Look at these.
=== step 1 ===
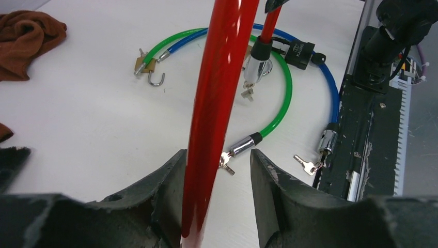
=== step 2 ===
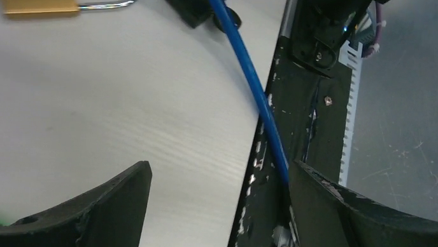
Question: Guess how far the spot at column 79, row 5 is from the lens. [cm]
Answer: 23.5

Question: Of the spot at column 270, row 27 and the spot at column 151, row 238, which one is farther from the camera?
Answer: spot at column 270, row 27

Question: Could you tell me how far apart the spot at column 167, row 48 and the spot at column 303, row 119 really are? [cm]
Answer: 16.7

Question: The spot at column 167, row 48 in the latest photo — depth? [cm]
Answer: 26.3

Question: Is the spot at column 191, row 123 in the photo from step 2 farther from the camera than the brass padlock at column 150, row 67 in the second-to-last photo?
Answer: No.

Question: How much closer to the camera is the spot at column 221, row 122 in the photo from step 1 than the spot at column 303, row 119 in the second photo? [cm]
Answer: 22.7

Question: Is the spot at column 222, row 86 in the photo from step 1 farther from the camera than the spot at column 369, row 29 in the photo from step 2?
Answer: No.

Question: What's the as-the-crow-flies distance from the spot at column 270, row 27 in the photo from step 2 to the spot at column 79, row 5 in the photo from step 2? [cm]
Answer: 19.7

